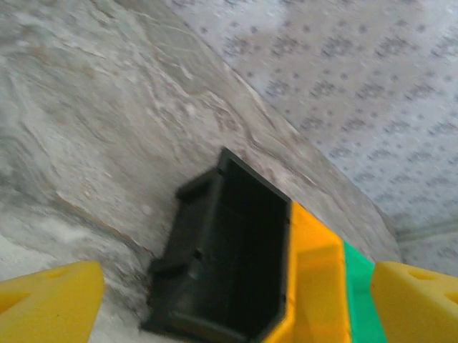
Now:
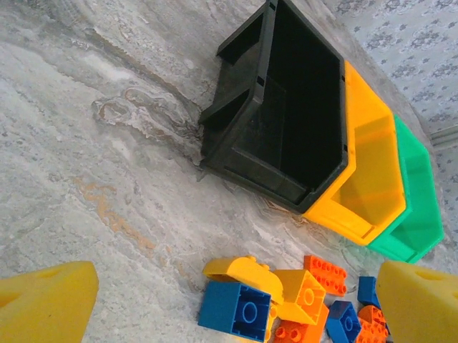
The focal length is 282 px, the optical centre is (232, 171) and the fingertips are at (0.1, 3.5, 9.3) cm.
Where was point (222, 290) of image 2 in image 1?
out of view
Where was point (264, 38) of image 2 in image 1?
[208, 208]
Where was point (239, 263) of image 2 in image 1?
out of view
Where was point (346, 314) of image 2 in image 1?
out of view
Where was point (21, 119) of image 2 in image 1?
out of view
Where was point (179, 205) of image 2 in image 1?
out of view
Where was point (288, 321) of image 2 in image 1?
out of view
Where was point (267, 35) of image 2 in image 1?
[212, 204]
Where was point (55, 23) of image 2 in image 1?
[20, 195]
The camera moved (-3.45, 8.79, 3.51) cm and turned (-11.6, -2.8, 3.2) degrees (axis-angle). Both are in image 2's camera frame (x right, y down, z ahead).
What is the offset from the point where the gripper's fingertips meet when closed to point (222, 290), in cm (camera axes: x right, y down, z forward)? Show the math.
Match in image 1: out of view, so can't triangulate
Depth by eye ~ 20.1 cm
Right of the camera = (x - centre x) * depth / focal length = (222 - 232) * 20.1 / 282 = -0.7 cm
Down from the camera = (y - centre y) * depth / focal length = (290 - 171) * 20.1 / 282 = 8.5 cm
From the fingertips = (right, down, depth) - fingertips = (-0.7, 8.5, 20.1) - (0.1, 3.5, 9.3) = (-0.8, 5.0, 10.8) cm
Between the fingers? no
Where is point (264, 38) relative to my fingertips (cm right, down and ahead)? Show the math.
Match in image 1: (208, 208)
Lens distortion: small
With the camera's turn undone = (208, 208) rotated by (11.6, 2.8, -3.2) degrees = (222, 152)
Shift in y = 152 - 38 = 114 px
Pixels from centre = 152 - 171 = -19 px
Depth = (focal length * move down - pixels from centre * move ahead) / shift = (282 * 8.79 - (-19) * 3.51) / 114 = (2478.78 - (-66.69)) / 114 = 2545.47 / 114 = 22.3 cm
Right of the camera = (x - centre x) * depth / focal length = (264 - 232) * 22.3 / 282 = 2.5 cm
Down from the camera = (y - centre y) * depth / focal length = (38 - 171) * 22.3 / 282 = -10.5 cm
From the fingertips = (right, down, depth) - fingertips = (2.5, -10.5, 22.3) - (0.1, 3.5, 9.3) = (2.4, -14.0, 13.0) cm
Between the fingers? no
